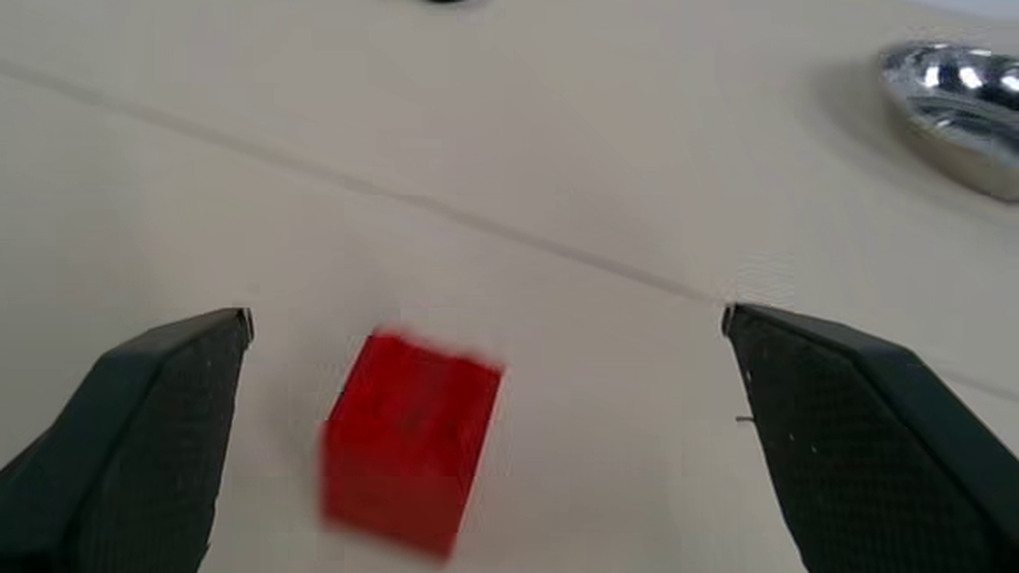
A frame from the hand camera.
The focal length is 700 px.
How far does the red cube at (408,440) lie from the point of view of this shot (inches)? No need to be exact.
6 in.
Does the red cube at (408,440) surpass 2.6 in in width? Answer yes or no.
No.
